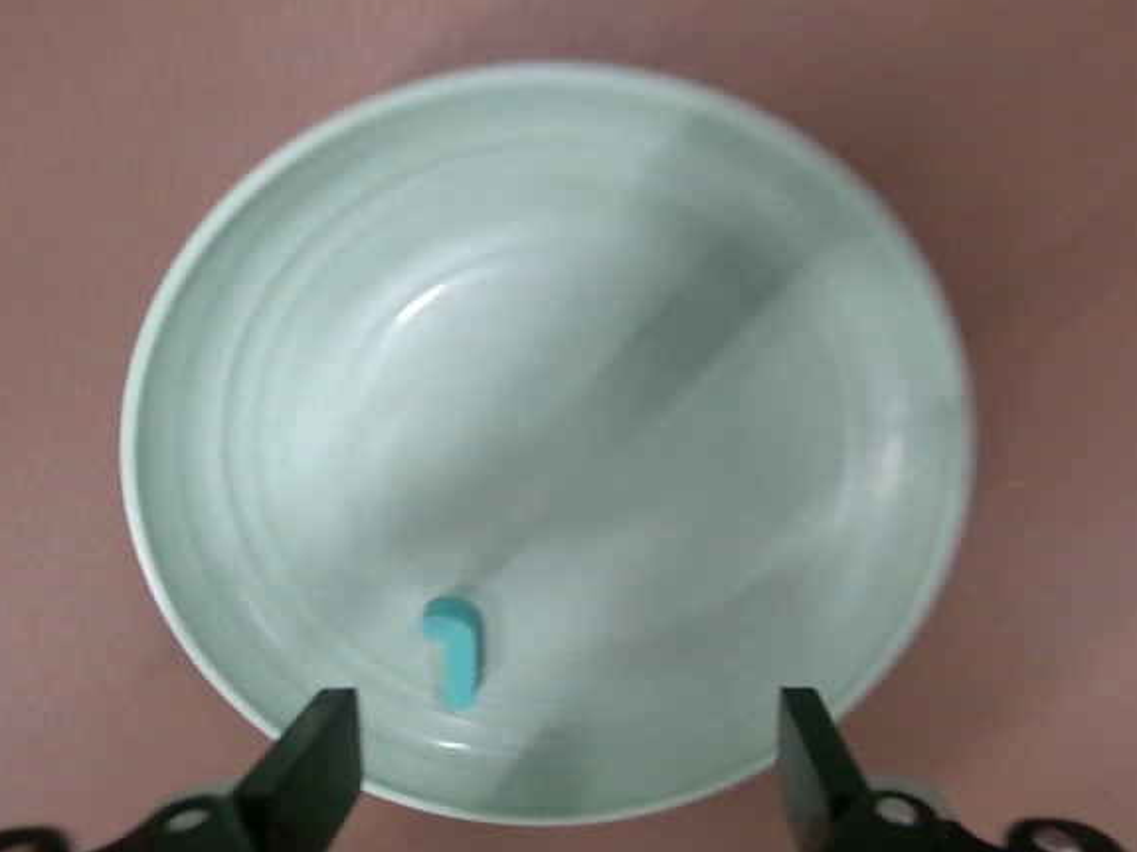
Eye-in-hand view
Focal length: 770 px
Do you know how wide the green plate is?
7.7 inches

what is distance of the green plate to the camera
7.1 inches

